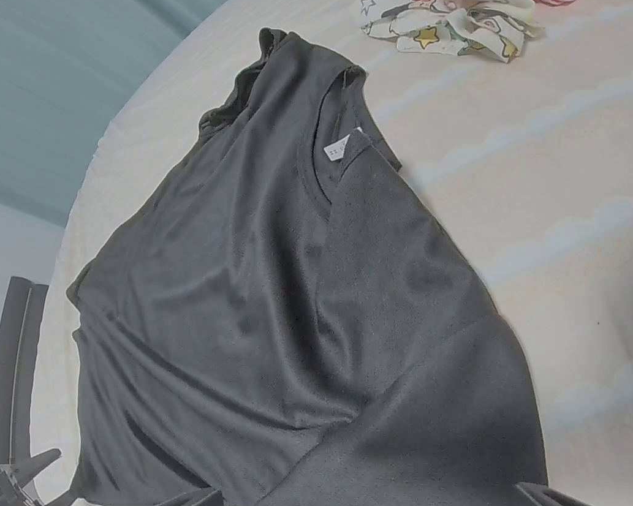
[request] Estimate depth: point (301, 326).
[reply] 19.2 cm.
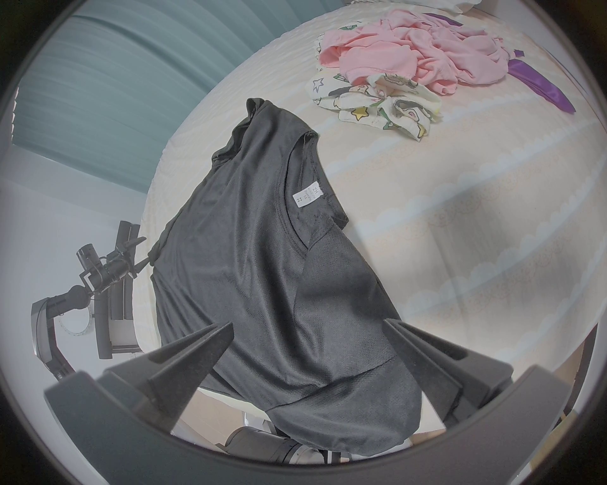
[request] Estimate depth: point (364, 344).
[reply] 11.8 cm.
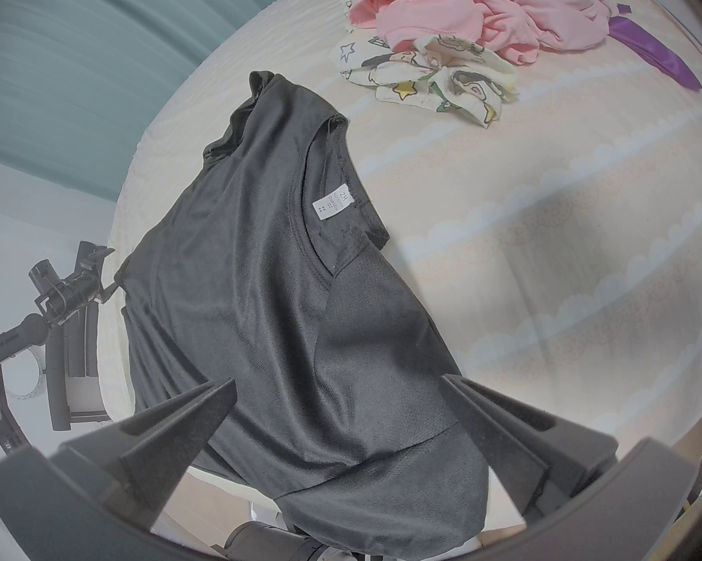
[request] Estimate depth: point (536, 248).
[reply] 11.4 cm.
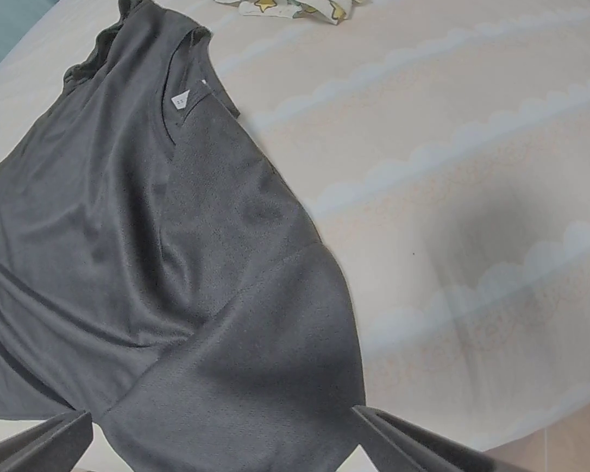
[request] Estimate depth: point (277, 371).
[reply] 12.6 cm.
